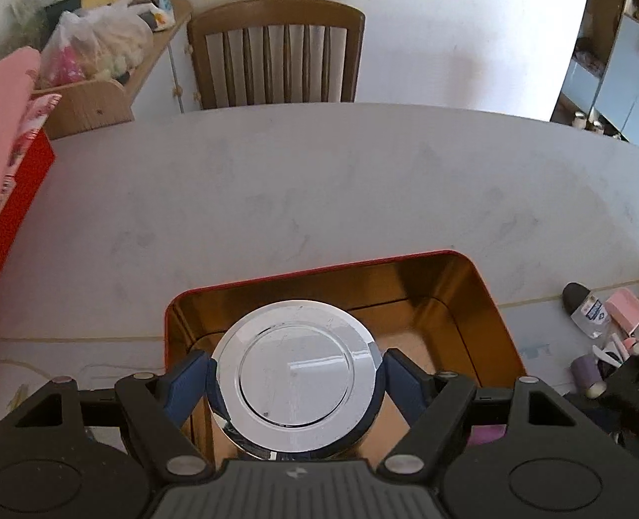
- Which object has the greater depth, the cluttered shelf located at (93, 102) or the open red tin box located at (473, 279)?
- the cluttered shelf
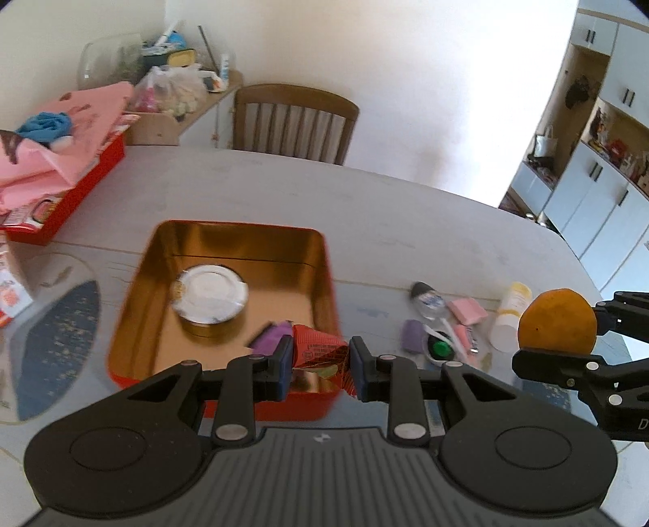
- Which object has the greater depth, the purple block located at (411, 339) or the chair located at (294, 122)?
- the chair
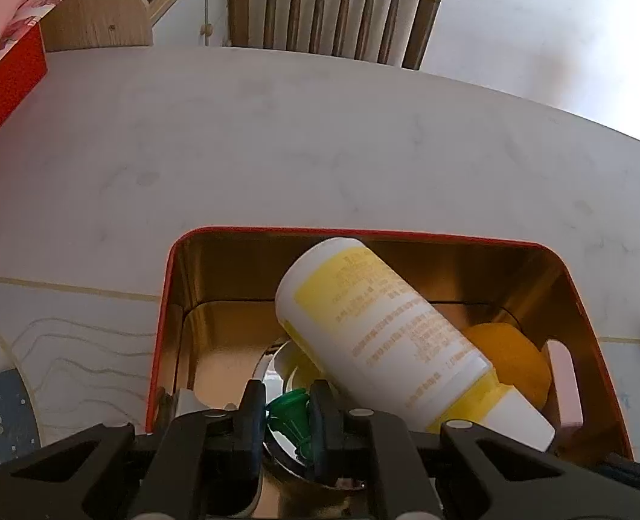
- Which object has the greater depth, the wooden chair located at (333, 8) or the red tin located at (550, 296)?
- the wooden chair
